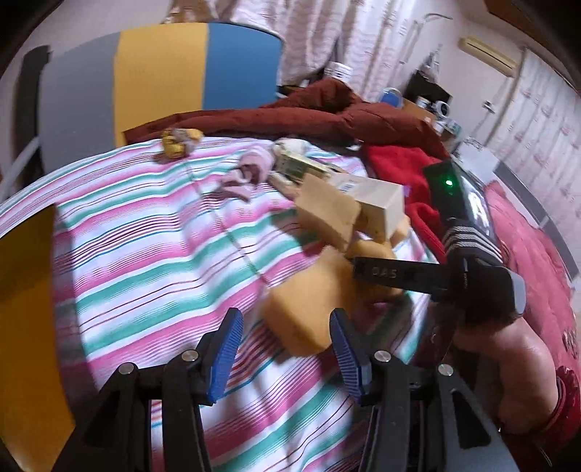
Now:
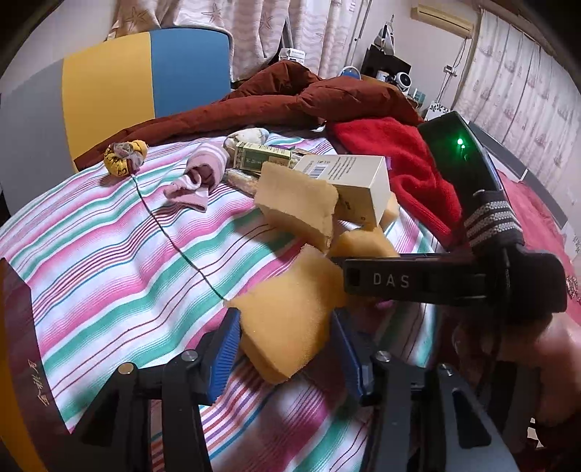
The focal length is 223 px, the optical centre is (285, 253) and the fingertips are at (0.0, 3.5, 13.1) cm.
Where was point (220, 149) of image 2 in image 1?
[269, 153]
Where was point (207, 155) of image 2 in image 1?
[258, 157]
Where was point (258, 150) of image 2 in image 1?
[299, 160]
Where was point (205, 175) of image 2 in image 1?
[253, 173]
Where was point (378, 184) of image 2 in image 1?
[393, 207]
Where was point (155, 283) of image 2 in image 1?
[200, 251]
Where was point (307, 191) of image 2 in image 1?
[335, 202]
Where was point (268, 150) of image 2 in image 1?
[308, 161]
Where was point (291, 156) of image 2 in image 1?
[326, 170]
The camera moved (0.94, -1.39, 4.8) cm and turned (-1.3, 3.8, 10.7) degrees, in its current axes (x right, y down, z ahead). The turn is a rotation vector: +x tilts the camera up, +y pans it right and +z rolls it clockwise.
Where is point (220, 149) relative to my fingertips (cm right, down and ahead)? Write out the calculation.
In image 1: (269, 153)
Lens distortion: too large to triangulate
Depth by eye ~ 25.4 cm
Right of the camera ~ -8.2 cm
Down from the camera ~ -13.1 cm
From the fingertips = (right, down, depth) - fingertips = (-8.2, -13.1, 25.4) - (0.0, 3.5, 13.1) = (-8.2, -16.6, 12.3) cm
Between the fingers? no
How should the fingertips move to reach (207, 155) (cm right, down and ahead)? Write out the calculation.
In image 1: (258, 157)
Lens distortion: too large to triangulate
Depth by eye ~ 22.7 cm
Right of the camera ~ -8.9 cm
Down from the camera ~ -11.1 cm
From the fingertips = (right, down, depth) - fingertips = (-8.9, -11.1, 22.7) - (0.0, 3.5, 13.1) = (-8.9, -14.6, 9.6) cm
Between the fingers? no
